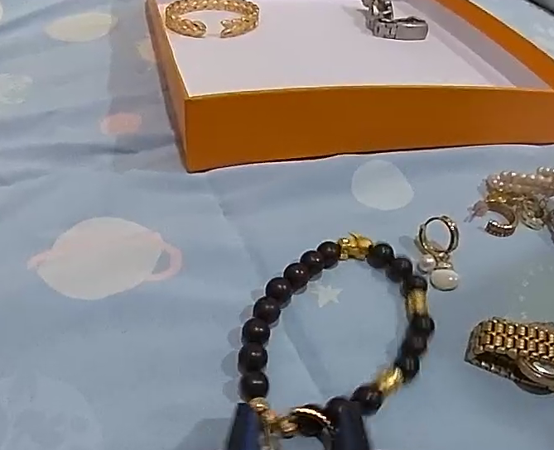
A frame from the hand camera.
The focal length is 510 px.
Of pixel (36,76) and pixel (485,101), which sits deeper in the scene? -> Pixel (36,76)
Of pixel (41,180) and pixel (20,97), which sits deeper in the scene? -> Pixel (20,97)
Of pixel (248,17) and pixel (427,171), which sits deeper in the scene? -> Pixel (248,17)
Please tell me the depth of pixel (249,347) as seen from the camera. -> 13.5 cm
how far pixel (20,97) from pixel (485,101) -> 22.2 cm
